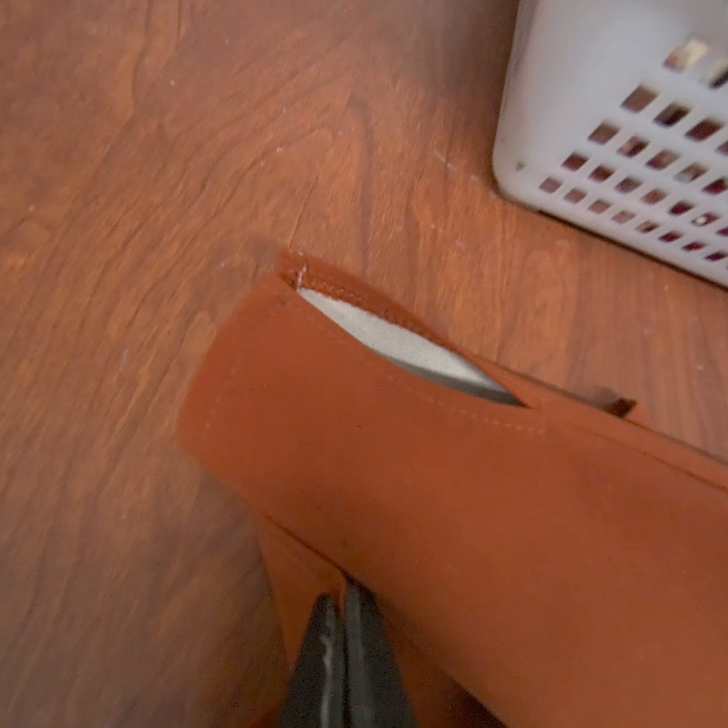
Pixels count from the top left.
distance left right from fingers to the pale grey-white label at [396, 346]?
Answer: 1.7 cm to the right
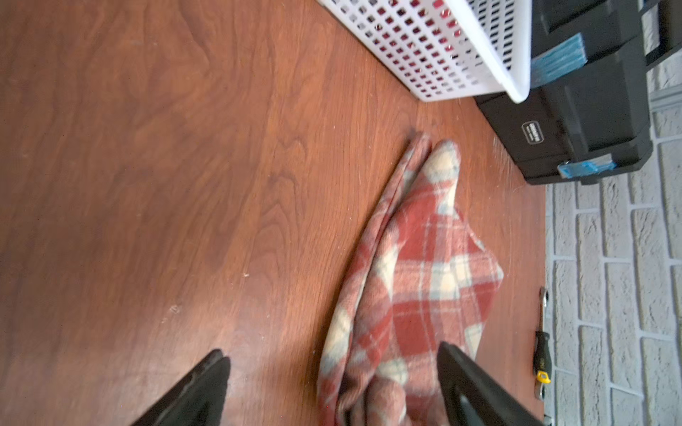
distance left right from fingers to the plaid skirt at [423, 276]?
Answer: 10.1 cm to the right
